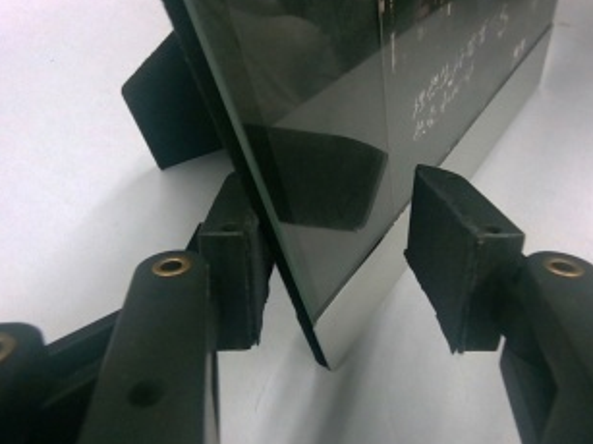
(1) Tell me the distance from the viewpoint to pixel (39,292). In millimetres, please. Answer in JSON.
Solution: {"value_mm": 136}
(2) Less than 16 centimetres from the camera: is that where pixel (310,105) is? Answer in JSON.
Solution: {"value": true}
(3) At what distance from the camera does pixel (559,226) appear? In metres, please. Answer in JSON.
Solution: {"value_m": 0.145}
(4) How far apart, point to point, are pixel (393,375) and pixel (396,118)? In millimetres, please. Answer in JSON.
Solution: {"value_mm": 72}
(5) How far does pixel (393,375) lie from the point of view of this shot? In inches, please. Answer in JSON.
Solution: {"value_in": 4.7}
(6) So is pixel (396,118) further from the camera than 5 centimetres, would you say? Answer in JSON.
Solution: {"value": true}
